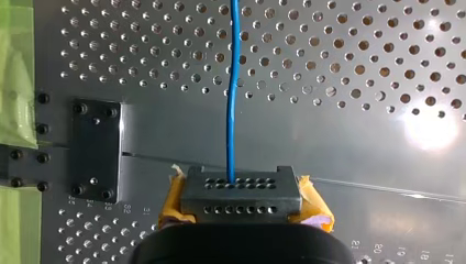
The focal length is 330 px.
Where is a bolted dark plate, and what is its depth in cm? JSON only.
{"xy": [95, 149], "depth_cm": 32.3}
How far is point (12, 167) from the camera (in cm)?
34.3
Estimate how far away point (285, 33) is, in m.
0.283
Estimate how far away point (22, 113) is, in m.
0.328
